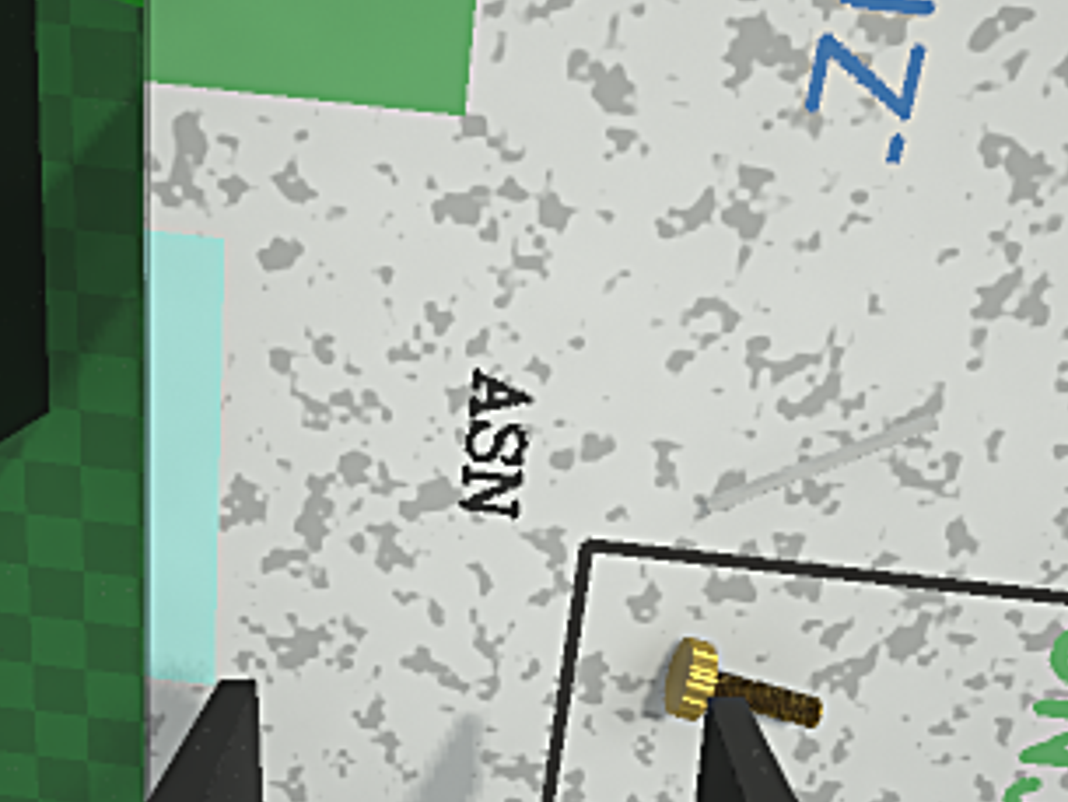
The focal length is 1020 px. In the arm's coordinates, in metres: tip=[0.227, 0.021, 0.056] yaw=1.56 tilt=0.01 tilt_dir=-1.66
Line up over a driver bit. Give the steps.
Driver bit: pixel (821, 464)
Going straight down, the gripper lands at: (493, 491)
Gap right in the image ~ 0.075 m
Gap up in the image ~ 0.011 m
Image right, in the arm's axes = (cos(yaw), sin(yaw)) = (cos(1.56), sin(1.56)) = (0.011, 1.000)
Image up, in the arm's axes = (-sin(yaw), cos(yaw)) = (-1.000, 0.011)
Move = gap right * image right + gap up * image up = 0.075 * (0.011, 1.000) + 0.011 * (-1.000, 0.011) = (-0.010, 0.075) m
Goal = tip + move = (0.227, 0.021) + (-0.010, 0.075) = (0.217, 0.096) m
Length of the move = sqrt((-0.010)**2 + 0.075**2) = 0.076 m
Lined up to begin with (within 0.02 m)? 0.076 >= 0.02, so no
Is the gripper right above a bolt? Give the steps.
Bolt: pixel (702, 681)
Going straight down, the gripper lands at: (493, 491)
Gap right in the image ~ 0.050 m
Gap up in the image ~ -0.037 m
Image right, in the arm's axes = (cos(yaw), sin(yaw)) = (cos(1.56), sin(1.56)) = (0.011, 1.000)
Image up, in the arm's axes = (-sin(yaw), cos(yaw)) = (-1.000, 0.011)
Move = gap right * image right + gap up * image up = 0.050 * (0.011, 1.000) + (-0.037) * (-1.000, 0.011) = (0.038, 0.050) m
Goal = tip + move = (0.227, 0.021) + (0.038, 0.050) = (0.265, 0.071) m
Length of the move = sqrt(0.038**2 + 0.050**2) = 0.063 m
Lined up (within 0.02 m)? 0.063 >= 0.02, so no
